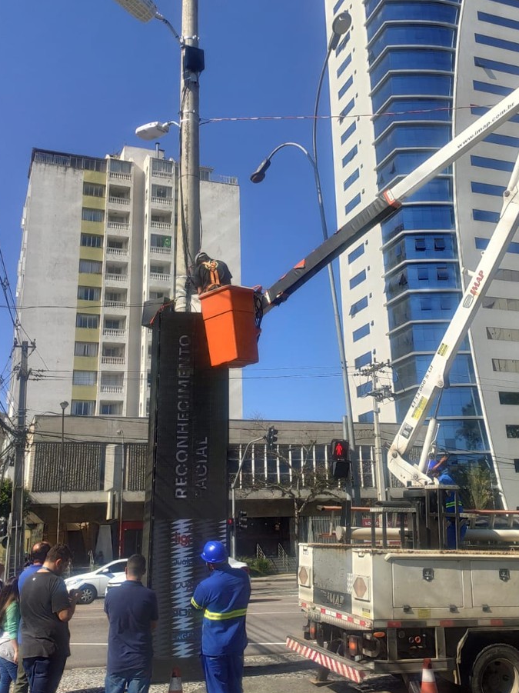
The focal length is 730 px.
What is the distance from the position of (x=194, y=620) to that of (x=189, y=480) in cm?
159

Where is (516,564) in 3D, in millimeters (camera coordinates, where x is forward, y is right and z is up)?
(8063, 2810, -2380)

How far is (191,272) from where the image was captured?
30.3 feet

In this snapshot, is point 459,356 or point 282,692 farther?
point 459,356

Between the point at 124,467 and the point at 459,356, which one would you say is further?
the point at 459,356

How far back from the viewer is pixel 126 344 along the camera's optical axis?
209ft

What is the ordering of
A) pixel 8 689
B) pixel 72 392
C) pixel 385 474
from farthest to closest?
1. pixel 72 392
2. pixel 385 474
3. pixel 8 689

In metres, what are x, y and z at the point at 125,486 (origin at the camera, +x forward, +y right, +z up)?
(41.91, -7.44, -7.76)

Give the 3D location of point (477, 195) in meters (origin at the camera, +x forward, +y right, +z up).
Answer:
(70.41, 21.52, 14.84)

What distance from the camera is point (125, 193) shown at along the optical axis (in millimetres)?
68244

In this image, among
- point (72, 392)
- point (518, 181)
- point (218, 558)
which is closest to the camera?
point (218, 558)

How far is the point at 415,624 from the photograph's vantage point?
762 centimetres

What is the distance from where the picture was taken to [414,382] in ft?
223

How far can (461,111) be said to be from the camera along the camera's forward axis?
71653mm

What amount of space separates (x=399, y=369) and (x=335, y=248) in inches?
2420

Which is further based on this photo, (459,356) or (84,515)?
(459,356)

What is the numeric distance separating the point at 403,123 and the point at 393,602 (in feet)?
232

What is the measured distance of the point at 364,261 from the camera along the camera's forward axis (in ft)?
257

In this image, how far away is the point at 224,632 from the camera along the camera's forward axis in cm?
634

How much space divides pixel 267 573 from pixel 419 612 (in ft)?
106

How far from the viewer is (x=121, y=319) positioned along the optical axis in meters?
65.2

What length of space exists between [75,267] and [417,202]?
1283 inches

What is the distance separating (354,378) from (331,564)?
69298mm
